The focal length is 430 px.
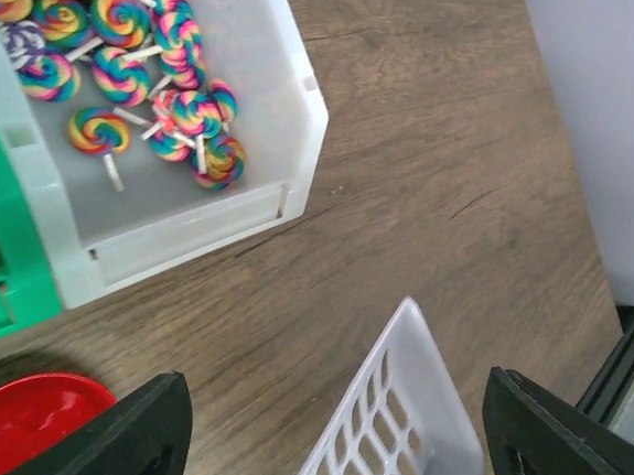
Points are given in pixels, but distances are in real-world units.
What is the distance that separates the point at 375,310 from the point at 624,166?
39.8 centimetres

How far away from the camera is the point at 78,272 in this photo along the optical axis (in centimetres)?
16.4

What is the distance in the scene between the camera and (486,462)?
35.2cm

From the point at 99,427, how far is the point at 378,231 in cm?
25.7

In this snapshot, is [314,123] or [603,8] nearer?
[314,123]

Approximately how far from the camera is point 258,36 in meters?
0.198

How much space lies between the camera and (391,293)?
0.312 metres

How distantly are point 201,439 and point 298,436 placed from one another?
0.198 feet

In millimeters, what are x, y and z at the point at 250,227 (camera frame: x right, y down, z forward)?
(-33, -5, 220)

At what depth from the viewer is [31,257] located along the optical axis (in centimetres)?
14.7

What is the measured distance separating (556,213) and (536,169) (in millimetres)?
56

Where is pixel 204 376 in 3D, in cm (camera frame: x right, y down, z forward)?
(-6.0, 7.4, 23.3)

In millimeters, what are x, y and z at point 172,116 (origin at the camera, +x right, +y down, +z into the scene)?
(-72, -60, 218)

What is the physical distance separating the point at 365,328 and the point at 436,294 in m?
0.076

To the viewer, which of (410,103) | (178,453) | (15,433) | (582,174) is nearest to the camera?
(178,453)

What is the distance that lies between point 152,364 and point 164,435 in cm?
14.9

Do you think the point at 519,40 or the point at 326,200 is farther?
the point at 519,40

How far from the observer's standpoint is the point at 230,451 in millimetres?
236

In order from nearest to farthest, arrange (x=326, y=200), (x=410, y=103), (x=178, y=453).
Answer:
(x=178, y=453), (x=326, y=200), (x=410, y=103)

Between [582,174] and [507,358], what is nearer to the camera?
[507,358]

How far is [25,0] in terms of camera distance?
7.55 inches

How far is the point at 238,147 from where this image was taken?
239 millimetres

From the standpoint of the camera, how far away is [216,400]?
0.235 meters
